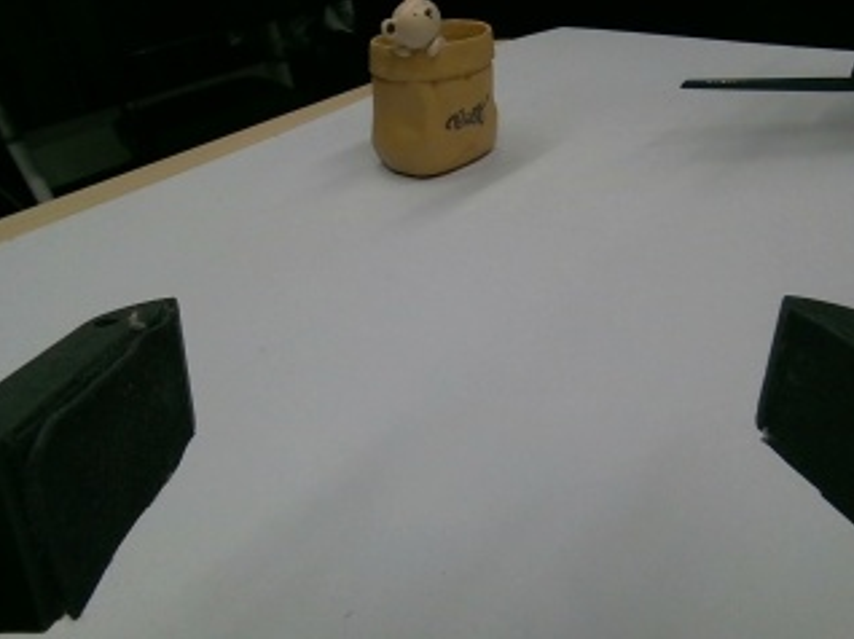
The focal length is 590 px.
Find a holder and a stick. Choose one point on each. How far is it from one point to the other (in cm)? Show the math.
Holder: at (433, 97), depth ~ 34.6 cm
Stick: at (793, 84), depth ~ 35.7 cm
Offset across the image ~ 22.3 cm
Depth offset = 35.7 - 34.6 = 1.1 cm
Total distance = sqrt(offset across the image**2 + depth offset**2) = sqrt(22.3**2 + 1.1**2) = 22.3 cm
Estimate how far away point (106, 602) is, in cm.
16.5
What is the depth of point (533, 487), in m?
0.184
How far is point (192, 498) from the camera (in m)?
0.193
